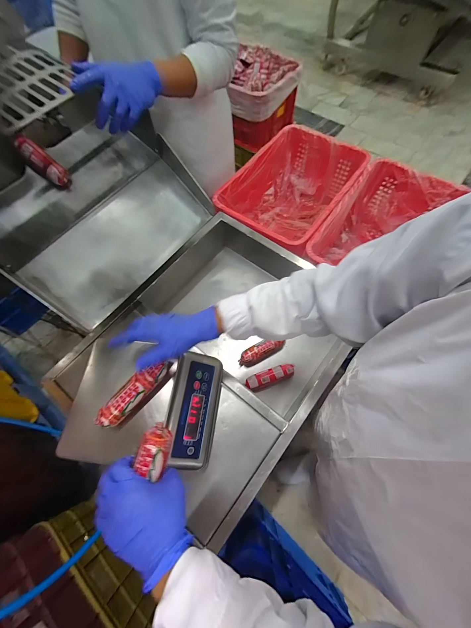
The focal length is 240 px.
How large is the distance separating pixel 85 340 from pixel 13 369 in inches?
39.52

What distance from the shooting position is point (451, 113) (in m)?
1.892

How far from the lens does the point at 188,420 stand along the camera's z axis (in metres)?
0.488

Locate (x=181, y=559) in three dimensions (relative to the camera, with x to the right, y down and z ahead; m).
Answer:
(-0.058, 0.259, 0.258)

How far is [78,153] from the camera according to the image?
59.2 centimetres

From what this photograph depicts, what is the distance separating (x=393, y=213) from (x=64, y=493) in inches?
58.54

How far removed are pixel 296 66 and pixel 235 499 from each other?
5.432 feet

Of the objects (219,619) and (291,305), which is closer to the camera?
(219,619)

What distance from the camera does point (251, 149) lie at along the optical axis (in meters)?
1.250

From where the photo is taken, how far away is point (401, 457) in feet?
0.637

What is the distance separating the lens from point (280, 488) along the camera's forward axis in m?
1.067

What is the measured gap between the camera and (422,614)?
18.2 cm

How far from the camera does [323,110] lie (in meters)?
2.062

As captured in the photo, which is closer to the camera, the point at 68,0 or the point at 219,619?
the point at 219,619

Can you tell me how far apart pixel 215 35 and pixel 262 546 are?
1294 millimetres

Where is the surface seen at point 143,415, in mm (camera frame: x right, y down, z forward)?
(-168, 186, 449)

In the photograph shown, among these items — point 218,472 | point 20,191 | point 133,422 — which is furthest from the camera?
point 20,191

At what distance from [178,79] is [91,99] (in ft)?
0.682

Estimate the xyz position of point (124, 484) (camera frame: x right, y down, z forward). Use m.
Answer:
(-0.133, 0.204, 0.293)

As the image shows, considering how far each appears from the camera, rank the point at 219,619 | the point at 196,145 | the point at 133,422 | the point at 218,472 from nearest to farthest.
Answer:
the point at 219,619 → the point at 133,422 → the point at 218,472 → the point at 196,145

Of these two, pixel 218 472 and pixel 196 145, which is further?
pixel 196 145

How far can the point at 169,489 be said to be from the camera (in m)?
0.313

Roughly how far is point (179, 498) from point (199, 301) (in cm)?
53.3
